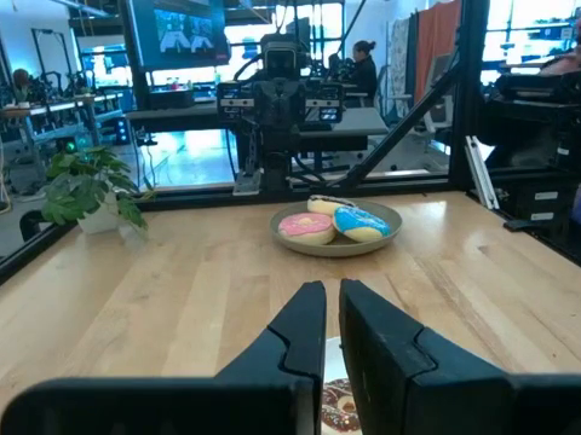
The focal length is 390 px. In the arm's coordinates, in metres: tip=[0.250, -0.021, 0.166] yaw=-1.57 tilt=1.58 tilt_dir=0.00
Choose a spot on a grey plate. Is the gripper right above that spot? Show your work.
Grey plate: pixel (343, 248)
Spot straight below the gripper: below the image
Error right in the image ≈ 0.049 m
Error up in the image ≈ 0.379 m
Image right, in the arm's axes = (cos(yaw), sin(yaw)) = (cos(-1.57), sin(-1.57)) = (0.001, -1.000)
Image up, in the arm's axes = (-sin(yaw), cos(yaw)) = (1.000, 0.001)
Move = error right × image right + error up × image up = 0.049 × (0.001, -1.000) + 0.379 × (1.000, 0.001) = (0.379, -0.049) m
Goal = tip + move = (0.250, -0.021) + (0.379, -0.049) = (0.629, -0.070) m
Distance to move = √(0.379² + (-0.049)²) = 0.382 m
Lined up (within 0.02 m)? 0.382 ≥ 0.02, so no
